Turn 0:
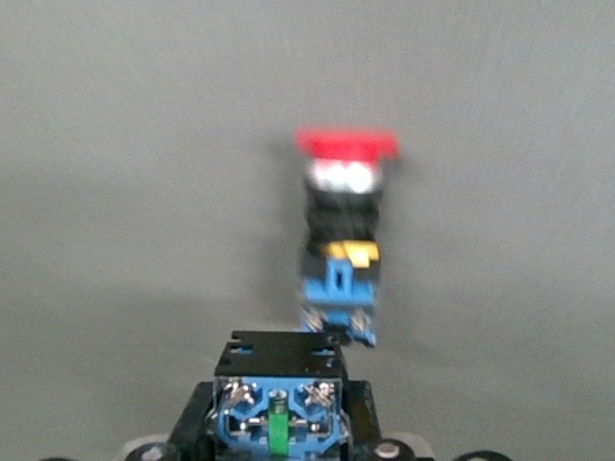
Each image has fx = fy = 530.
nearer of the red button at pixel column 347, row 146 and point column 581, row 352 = The red button at pixel column 347, row 146
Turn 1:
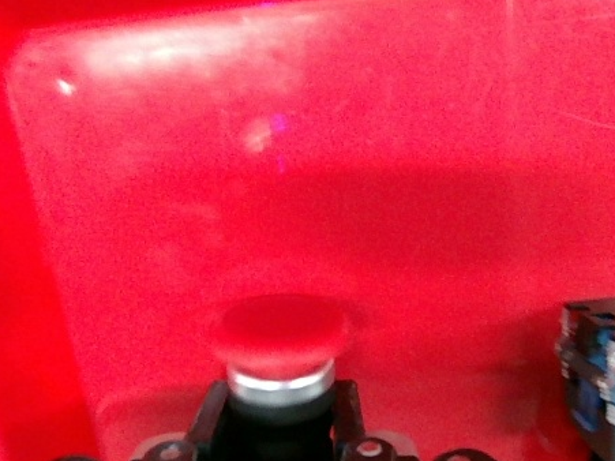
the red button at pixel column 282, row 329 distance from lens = 139 mm
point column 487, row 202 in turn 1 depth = 153 mm
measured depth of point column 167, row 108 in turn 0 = 220 mm
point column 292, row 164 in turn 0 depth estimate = 221 mm
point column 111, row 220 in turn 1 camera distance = 153 mm
